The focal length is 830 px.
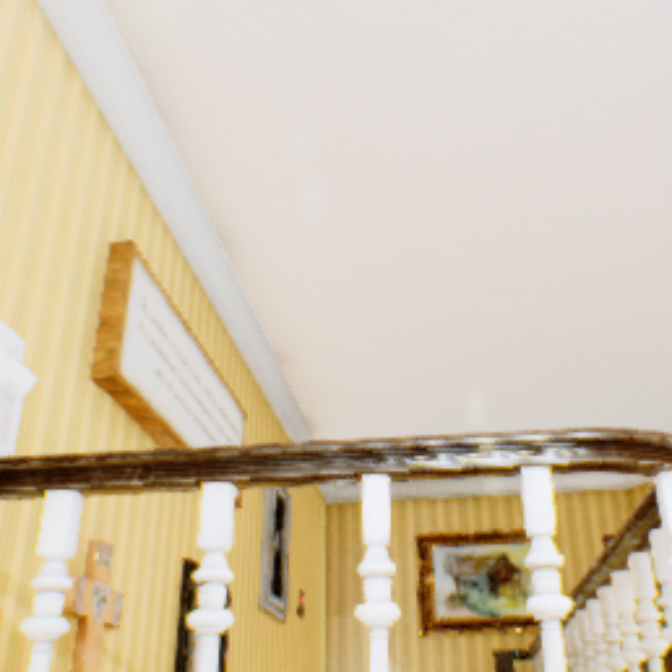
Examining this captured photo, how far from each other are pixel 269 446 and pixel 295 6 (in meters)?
2.04

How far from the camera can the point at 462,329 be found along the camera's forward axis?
5.72 metres

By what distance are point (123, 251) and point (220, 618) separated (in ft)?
6.70

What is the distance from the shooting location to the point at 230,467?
1817 mm

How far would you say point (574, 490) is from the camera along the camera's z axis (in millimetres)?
8700

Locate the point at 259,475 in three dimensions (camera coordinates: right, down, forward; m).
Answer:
(-0.16, 0.29, 1.80)

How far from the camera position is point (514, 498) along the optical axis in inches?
345

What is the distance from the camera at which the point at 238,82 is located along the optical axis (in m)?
3.57

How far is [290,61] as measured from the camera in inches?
136

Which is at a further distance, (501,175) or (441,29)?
(501,175)

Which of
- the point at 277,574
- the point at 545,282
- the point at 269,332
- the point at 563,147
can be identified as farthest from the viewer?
the point at 277,574

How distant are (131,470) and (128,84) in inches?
84.3

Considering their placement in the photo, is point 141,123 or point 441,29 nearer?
point 441,29

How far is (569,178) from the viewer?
413cm

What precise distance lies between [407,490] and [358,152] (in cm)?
559

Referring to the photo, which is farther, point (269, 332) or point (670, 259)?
point (269, 332)

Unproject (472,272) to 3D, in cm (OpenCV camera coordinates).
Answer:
(85, -39, 500)

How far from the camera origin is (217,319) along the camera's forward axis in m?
5.02

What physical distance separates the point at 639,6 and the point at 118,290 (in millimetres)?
2314

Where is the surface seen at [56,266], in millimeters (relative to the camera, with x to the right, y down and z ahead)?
(-947, -242, 2955)

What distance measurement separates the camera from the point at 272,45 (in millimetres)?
3372

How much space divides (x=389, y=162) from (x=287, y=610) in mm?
3729

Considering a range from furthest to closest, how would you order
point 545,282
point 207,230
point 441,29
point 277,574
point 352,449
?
point 277,574 → point 545,282 → point 207,230 → point 441,29 → point 352,449
